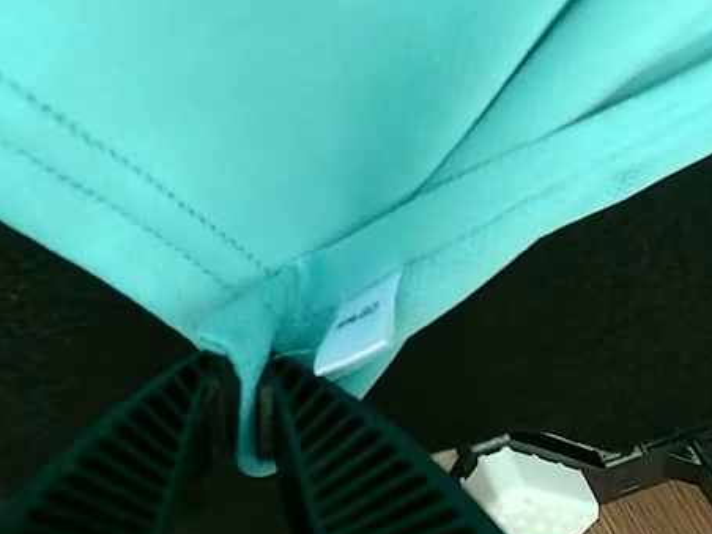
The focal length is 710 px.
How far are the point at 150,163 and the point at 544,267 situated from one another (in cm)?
8.7

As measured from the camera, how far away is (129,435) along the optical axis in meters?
0.10

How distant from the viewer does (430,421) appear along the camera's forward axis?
0.19m

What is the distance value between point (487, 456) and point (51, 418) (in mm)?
118

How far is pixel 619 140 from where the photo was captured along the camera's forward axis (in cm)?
13.5

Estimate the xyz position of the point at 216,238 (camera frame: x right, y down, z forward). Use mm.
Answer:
(-26, -5, 134)

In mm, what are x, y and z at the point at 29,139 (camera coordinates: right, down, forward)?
(-52, -20, 112)

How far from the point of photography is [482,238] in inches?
5.56

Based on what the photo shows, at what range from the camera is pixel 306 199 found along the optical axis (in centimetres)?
13.3

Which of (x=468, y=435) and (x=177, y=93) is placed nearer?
(x=177, y=93)

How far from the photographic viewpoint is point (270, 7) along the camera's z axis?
0.11m

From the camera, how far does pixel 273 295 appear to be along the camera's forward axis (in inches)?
5.59

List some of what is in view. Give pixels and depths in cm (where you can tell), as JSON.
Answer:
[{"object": "turquoise shirt", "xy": [295, 87], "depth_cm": 11.8}, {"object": "small white label", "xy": [358, 326]}]

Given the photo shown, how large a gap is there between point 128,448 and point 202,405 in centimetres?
1.8

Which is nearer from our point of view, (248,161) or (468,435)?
(248,161)

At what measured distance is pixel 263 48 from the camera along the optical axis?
0.11 m

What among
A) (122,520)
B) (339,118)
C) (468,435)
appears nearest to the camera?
(122,520)

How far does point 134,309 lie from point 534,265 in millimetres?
86
